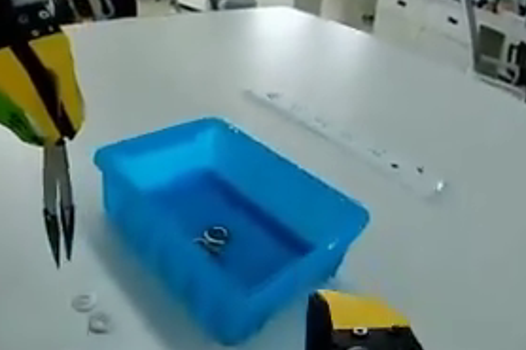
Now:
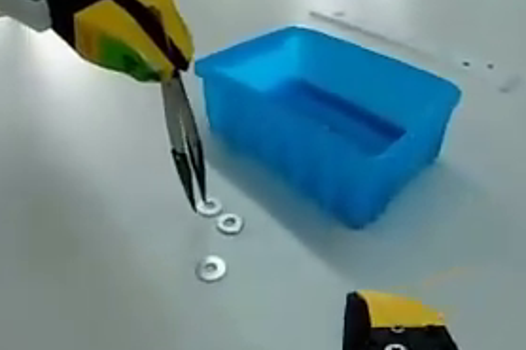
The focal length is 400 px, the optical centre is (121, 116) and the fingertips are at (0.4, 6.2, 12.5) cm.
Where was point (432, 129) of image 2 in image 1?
[329, 255]
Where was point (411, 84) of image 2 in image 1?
[318, 202]
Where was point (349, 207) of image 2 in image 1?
[223, 323]
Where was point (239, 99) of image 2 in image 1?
[130, 198]
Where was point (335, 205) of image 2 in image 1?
[210, 320]
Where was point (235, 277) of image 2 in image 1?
out of view
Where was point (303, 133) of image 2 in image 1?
[184, 245]
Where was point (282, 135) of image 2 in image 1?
[165, 241]
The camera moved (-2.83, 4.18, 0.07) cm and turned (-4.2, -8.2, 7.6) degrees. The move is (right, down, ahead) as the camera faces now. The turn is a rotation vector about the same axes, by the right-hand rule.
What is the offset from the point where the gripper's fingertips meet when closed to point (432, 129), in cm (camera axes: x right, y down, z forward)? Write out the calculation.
In image 1: (329, 255)
Lens distortion: too large to triangulate
Estimated depth ≈ 18.4 cm
Right of the camera ≈ 18.3 cm
Down from the camera ≈ 0.8 cm
Offset = (right, down, depth) - fingertips = (18.3, 0.8, 18.4) - (0.4, 6.2, 12.5) = (17.9, -5.4, 5.9) cm
Is that point where the fingertips would close? no
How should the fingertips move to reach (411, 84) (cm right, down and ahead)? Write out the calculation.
In image 1: (318, 202)
Lens distortion: too large to triangulate
Estimated depth ≈ 23.2 cm
Right of the camera ≈ 20.8 cm
Down from the camera ≈ -2.3 cm
Offset = (right, down, depth) - fingertips = (20.8, -2.3, 23.2) - (0.4, 6.2, 12.5) = (20.4, -8.5, 10.7) cm
Is that point where the fingertips would close? no
